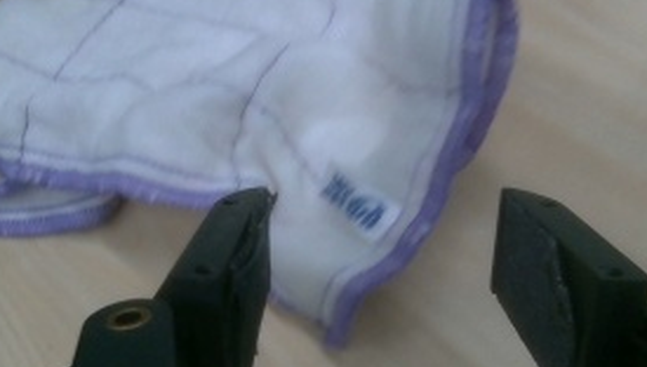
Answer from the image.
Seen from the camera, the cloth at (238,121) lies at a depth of seventeen centimetres.
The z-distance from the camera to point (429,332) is fifteen centimetres.
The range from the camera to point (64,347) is seventeen centimetres.
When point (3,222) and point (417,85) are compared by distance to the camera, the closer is point (417,85).
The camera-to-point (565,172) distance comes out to seventeen centimetres.
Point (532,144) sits seventeen centimetres from the camera.
